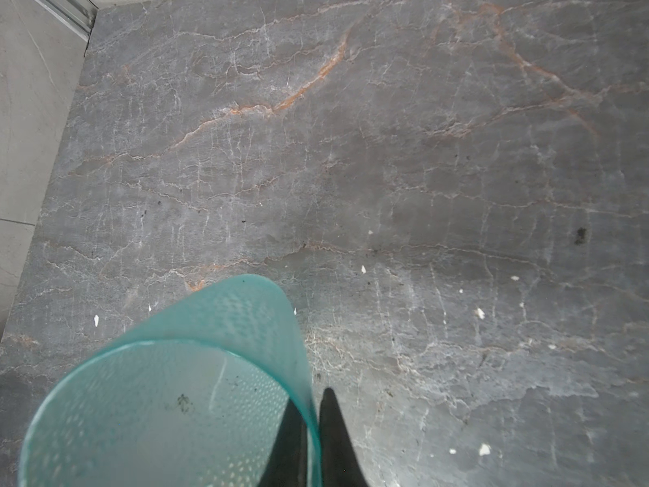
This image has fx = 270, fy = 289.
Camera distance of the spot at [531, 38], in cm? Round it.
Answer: Depth: 17 centimeters.
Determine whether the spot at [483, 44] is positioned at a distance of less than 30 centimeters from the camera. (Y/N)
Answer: Y.
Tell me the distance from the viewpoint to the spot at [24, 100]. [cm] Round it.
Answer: Maybe 35 centimeters.
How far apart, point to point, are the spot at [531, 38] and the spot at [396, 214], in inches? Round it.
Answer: I get 5 inches.
